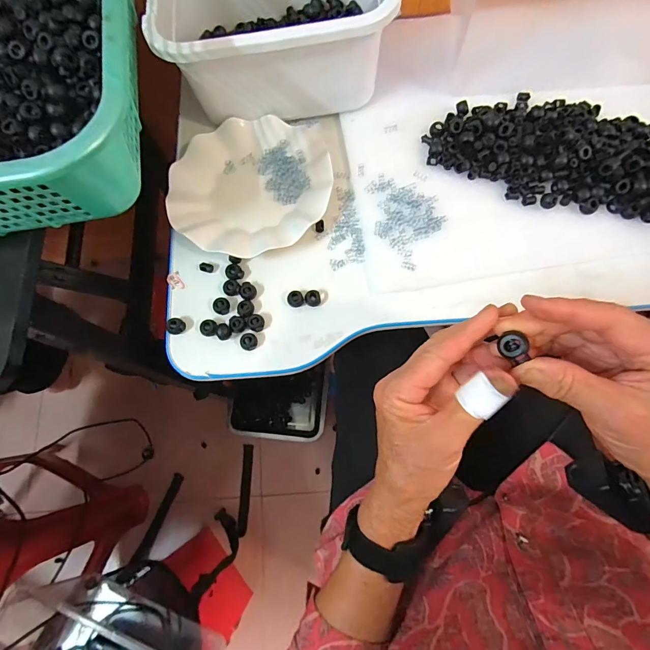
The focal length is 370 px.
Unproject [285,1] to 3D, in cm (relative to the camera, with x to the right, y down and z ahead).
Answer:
(-5.1, -41.5, 48.1)

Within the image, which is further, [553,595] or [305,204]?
[305,204]

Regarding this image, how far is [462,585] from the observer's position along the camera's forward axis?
0.294 metres

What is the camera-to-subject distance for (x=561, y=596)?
264 mm

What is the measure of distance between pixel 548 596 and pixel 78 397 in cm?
121.5

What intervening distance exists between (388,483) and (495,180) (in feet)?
1.185

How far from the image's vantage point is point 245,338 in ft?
1.273

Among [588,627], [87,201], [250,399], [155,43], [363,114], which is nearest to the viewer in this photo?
[588,627]

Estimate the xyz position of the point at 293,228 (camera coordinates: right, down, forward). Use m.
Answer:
(-0.034, -0.106, 0.411)

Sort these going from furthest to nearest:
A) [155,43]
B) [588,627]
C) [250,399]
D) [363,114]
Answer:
[250,399] → [363,114] → [155,43] → [588,627]

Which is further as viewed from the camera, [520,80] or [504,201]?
[520,80]

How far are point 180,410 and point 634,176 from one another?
99.5 cm

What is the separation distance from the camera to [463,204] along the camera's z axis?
0.421 m

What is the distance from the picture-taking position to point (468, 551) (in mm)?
314

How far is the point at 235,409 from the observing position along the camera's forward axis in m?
0.964

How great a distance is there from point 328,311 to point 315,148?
19.4 cm

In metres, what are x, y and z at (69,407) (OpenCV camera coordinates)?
(-0.735, 0.238, 1.081)

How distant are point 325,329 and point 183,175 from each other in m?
0.250

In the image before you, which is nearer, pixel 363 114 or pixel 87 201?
pixel 87 201

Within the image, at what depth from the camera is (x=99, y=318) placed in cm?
50.2

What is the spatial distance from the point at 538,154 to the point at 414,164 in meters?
0.135

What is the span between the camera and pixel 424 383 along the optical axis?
0.797 feet

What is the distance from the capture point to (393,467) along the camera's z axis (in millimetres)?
247
